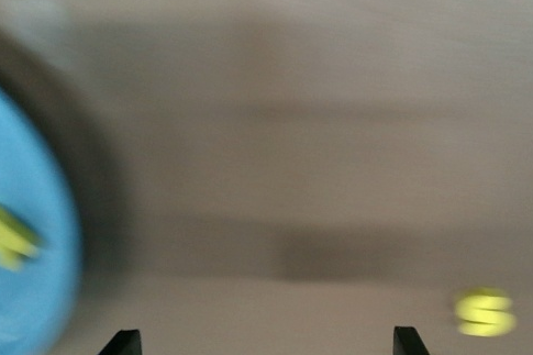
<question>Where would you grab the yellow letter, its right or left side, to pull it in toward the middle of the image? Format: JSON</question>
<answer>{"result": "right"}</answer>
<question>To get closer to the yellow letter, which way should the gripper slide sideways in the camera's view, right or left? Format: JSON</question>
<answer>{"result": "left"}</answer>
